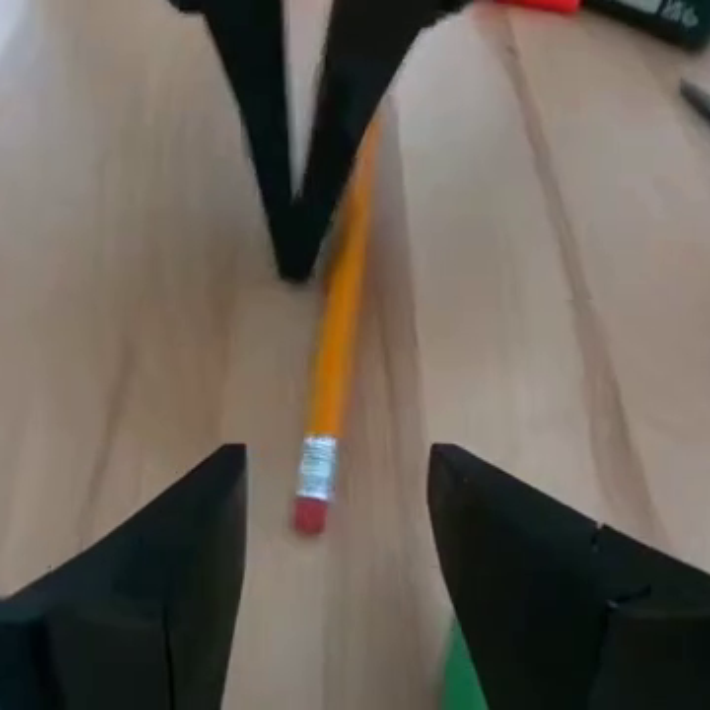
1. Figure out the distance from the fingertips to the orange pencil. (Unit: millimetres) Just the number.
49
